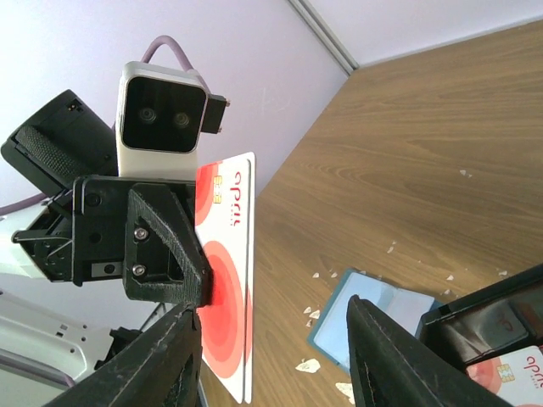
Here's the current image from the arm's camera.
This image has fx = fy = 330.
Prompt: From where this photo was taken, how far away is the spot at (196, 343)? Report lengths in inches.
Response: 3.8 in or so.

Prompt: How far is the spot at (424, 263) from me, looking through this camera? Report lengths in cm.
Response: 35.3 cm from the camera.

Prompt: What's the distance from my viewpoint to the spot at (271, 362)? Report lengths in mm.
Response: I'd estimate 429 mm.

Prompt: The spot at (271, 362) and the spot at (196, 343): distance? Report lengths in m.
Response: Estimated: 0.373 m.

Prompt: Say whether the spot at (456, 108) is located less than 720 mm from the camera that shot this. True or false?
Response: true

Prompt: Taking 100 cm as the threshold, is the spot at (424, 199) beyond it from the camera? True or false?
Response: false

